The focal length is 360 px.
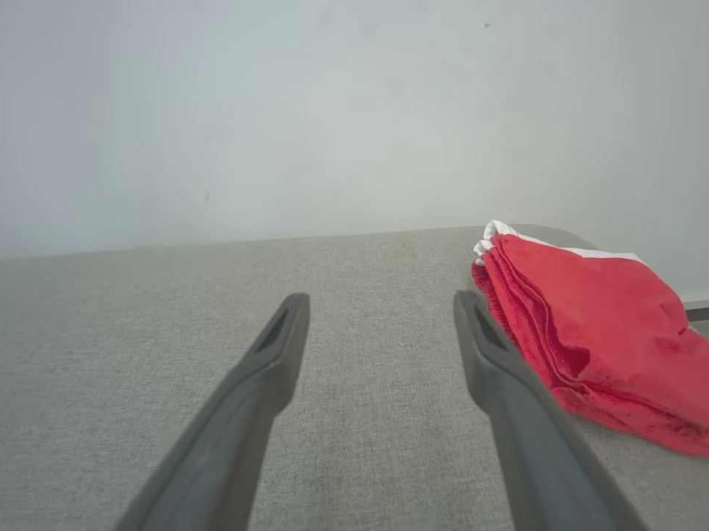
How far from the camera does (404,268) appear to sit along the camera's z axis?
1.074ft

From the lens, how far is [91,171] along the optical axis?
52.0 centimetres

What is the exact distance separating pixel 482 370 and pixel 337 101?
0.464 metres

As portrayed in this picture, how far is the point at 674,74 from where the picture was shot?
456mm

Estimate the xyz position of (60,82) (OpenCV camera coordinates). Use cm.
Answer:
(-34.8, -21.7, 47.0)

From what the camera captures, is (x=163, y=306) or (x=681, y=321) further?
(x=163, y=306)

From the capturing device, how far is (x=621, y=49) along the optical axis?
1.457 feet

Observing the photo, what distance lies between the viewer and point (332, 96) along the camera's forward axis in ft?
1.561

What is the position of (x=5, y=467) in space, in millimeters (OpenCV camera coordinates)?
(-176, 102, 185)

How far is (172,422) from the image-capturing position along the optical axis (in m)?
0.201

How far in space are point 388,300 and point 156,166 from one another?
0.402m

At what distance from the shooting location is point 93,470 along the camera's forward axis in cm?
18.0

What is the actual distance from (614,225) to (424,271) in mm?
449

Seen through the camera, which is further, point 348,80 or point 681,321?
point 348,80

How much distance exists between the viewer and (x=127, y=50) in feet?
1.493

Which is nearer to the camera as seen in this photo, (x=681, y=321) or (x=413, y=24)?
(x=681, y=321)

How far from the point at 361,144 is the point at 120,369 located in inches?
15.16

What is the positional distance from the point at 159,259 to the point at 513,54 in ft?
1.553

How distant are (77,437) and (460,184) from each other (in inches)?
19.57

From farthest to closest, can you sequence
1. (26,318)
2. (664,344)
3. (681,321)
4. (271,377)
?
1. (26,318)
2. (681,321)
3. (664,344)
4. (271,377)

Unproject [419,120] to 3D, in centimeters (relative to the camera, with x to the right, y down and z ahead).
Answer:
(8.7, -19.2, 48.9)

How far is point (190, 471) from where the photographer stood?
0.192ft

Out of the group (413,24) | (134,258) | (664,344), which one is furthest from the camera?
(413,24)
